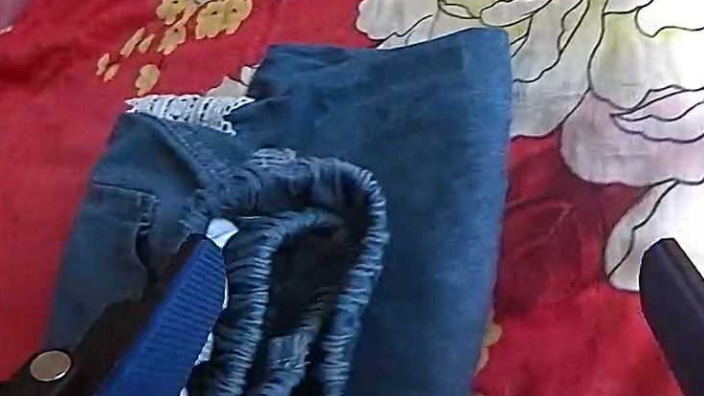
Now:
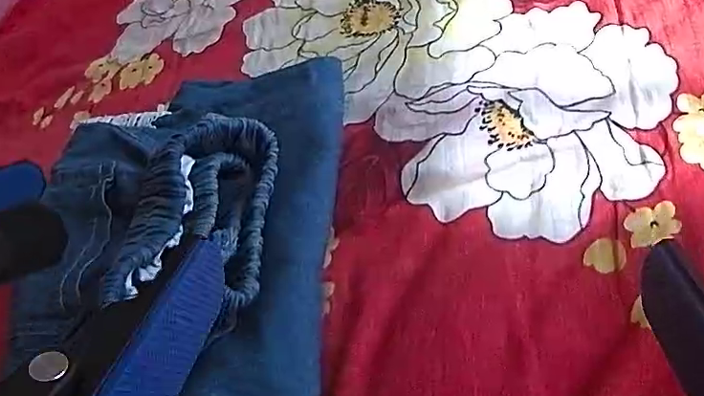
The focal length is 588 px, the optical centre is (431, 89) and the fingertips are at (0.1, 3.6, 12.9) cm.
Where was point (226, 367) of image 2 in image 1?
out of view
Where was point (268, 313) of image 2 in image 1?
out of view
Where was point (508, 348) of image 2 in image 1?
out of view
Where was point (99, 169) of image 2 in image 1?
[138, 200]
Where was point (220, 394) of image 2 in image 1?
out of view
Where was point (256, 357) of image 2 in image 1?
out of view
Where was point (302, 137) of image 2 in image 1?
[446, 159]
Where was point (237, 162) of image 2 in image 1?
[322, 219]
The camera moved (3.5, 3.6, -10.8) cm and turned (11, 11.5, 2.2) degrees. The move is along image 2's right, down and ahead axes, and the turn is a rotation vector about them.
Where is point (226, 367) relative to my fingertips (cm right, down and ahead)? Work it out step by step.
Same point in image 1: out of view, so can't triangulate
Depth by eye ≈ 21.4 cm
Right of the camera ≈ -8.5 cm
Down from the camera ≈ 11.6 cm
Offset = (right, down, depth) - fingertips = (-8.5, 11.6, 21.4) - (0.1, 3.6, 12.9) = (-8.6, 8.0, 8.5) cm
If I closed now, would that point be between the fingertips? no
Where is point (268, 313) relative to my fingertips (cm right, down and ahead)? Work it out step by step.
Same point in image 1: out of view, so can't triangulate
Depth by eye ≈ 22.5 cm
Right of the camera ≈ -6.8 cm
Down from the camera ≈ 9.3 cm
Offset = (right, down, depth) - fingertips = (-6.8, 9.3, 22.5) - (0.1, 3.6, 12.9) = (-6.9, 5.7, 9.6) cm
If I closed now, would that point be between the fingertips? no
